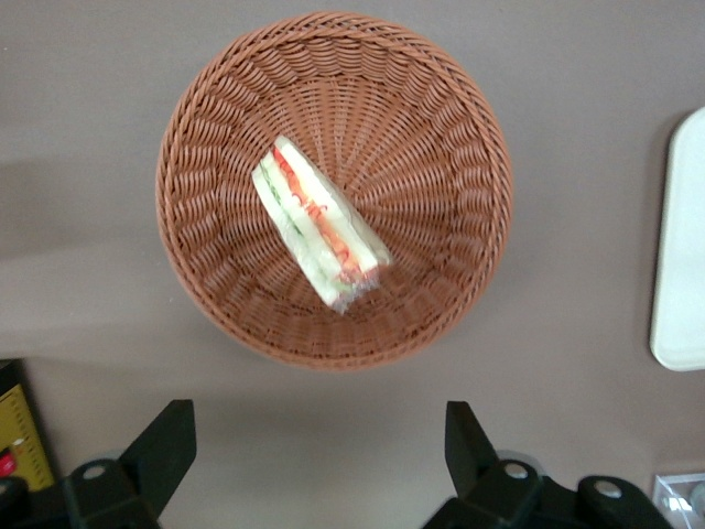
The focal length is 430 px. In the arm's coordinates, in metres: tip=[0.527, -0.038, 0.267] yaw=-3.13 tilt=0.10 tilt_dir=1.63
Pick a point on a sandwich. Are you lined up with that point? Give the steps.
Sandwich: at (321, 236)
Going straight down, the gripper lands at: (335, 295)
Gap right in the picture: about -0.011 m
Gap up in the picture: about 0.036 m
Picture right, in the arm's axes = (cos(yaw), sin(yaw)) = (cos(-3.13), sin(-3.13)) = (-1.000, -0.012)
Picture up, in the arm's axes = (-sin(yaw), cos(yaw)) = (0.012, -1.000)
Move = gap right * picture right + gap up * picture up = -0.011 * (-1.000, -0.012) + 0.036 * (0.012, -1.000) = (0.011, -0.036) m
New position = tip + move = (0.527, -0.038) + (0.011, -0.036) = (0.538, -0.074) m
Distance to move = sqrt(0.011^2 + (-0.036)^2) = 0.038 m
Lined up (within 0.02 m)? 0.038 >= 0.02, so no
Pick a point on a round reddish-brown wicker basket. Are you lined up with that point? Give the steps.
Round reddish-brown wicker basket: at (463, 132)
Going straight down, the gripper lands at: (335, 295)
Gap right in the picture: about 0.104 m
Gap up in the picture: about 0.109 m
Picture right, in the arm's axes = (cos(yaw), sin(yaw)) = (cos(-3.13), sin(-3.13)) = (-1.000, -0.012)
Picture up, in the arm's axes = (-sin(yaw), cos(yaw)) = (0.012, -1.000)
Move = gap right * picture right + gap up * picture up = 0.104 * (-1.000, -0.012) + 0.109 * (0.012, -1.000) = (-0.103, -0.110) m
New position = tip + move = (0.527, -0.038) + (-0.103, -0.110) = (0.424, -0.148) m
Distance to move = sqrt((-0.103)^2 + (-0.110)^2) = 0.151 m
Lined up (within 0.02 m)? 0.151 >= 0.02, so no
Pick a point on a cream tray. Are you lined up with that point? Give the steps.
Cream tray: at (683, 244)
Going straight down, the gripper lands at: (335, 295)
Gap right in the picture: about 0.340 m
Gap up in the picture: about 0.002 m
Picture right, in the arm's axes = (cos(yaw), sin(yaw)) = (cos(-3.13), sin(-3.13)) = (-1.000, -0.012)
Picture up, in the arm's axes = (-sin(yaw), cos(yaw)) = (0.012, -1.000)
Move = gap right * picture right + gap up * picture up = 0.340 * (-1.000, -0.012) + 0.002 * (0.012, -1.000) = (-0.340, -0.006) m
New position = tip + move = (0.527, -0.038) + (-0.340, -0.006) = (0.187, -0.044) m
Distance to move = sqrt((-0.340)^2 + (-0.006)^2) = 0.340 m
Lined up (within 0.02 m)? 0.340 >= 0.02, so no
